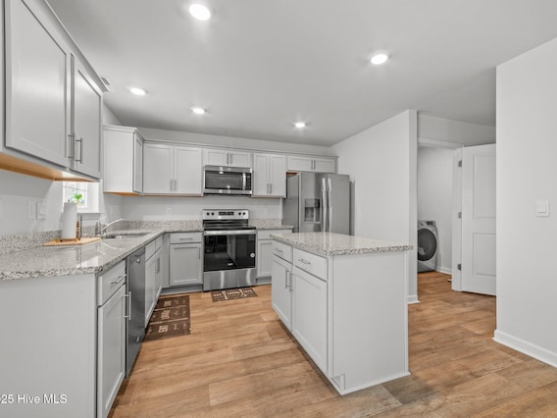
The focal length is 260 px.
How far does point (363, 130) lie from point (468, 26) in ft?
7.82

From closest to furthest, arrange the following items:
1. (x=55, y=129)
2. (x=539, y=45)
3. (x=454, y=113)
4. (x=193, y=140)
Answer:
(x=55, y=129), (x=539, y=45), (x=454, y=113), (x=193, y=140)

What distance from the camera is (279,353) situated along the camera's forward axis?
2.14 meters

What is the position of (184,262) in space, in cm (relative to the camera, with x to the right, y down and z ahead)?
(-131, 75, 379)

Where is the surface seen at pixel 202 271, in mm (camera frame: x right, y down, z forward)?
(-1079, 894, 3854)

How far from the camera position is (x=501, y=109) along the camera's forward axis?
88.9 inches

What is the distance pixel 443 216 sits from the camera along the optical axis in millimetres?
4856

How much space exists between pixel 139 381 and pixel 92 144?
1.71m

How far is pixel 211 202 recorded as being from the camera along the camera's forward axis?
452cm

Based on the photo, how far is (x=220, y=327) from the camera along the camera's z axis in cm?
267

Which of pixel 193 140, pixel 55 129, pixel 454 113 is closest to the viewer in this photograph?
pixel 55 129

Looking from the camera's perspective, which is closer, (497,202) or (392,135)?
(497,202)

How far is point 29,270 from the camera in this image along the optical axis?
118 centimetres

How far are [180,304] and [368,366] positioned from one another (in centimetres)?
244

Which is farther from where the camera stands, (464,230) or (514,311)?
(464,230)

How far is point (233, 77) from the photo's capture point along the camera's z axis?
103 inches

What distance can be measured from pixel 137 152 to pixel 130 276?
222 centimetres

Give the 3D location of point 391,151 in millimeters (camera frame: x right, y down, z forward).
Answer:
(1548, -780, 3532)

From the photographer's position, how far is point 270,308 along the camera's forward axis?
315cm

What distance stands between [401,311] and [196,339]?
1769mm

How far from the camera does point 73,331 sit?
124cm

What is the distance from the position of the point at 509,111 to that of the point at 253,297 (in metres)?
3.38

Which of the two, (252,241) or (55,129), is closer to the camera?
(55,129)
